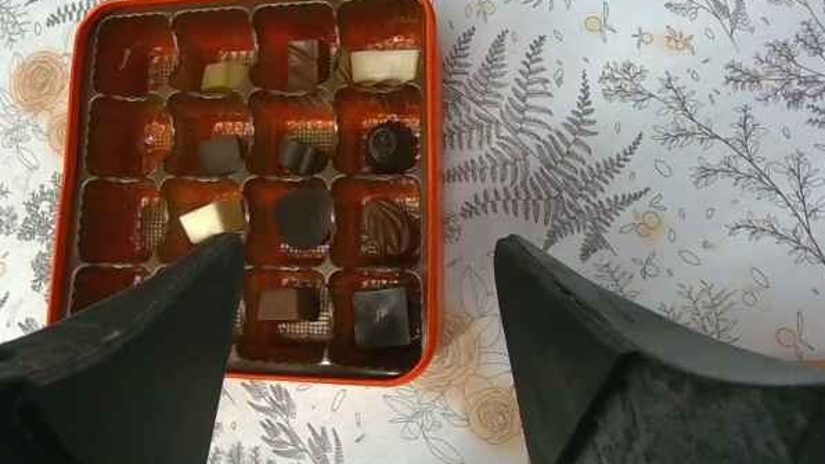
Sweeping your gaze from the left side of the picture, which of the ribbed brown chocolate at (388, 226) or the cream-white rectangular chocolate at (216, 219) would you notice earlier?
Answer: The cream-white rectangular chocolate.
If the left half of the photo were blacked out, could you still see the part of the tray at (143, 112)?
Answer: No.
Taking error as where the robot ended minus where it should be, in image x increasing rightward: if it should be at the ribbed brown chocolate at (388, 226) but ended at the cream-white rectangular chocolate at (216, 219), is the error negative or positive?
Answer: Negative.
